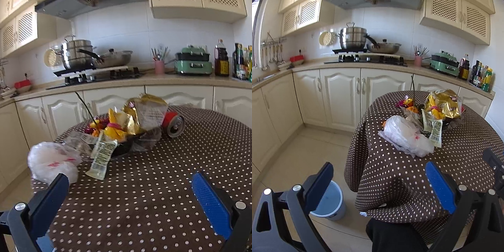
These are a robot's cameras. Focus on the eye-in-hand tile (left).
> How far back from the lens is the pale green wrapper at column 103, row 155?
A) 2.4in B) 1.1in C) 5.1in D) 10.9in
D) 10.9in
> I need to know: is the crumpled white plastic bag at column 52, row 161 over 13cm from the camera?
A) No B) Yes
B) Yes
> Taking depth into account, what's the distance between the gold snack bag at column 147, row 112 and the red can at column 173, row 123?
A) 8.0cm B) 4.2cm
A) 8.0cm
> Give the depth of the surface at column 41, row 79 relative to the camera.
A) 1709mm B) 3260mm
A) 1709mm
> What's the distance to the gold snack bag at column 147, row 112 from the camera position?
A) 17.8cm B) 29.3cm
B) 29.3cm
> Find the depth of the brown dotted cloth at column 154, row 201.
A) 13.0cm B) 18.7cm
B) 18.7cm
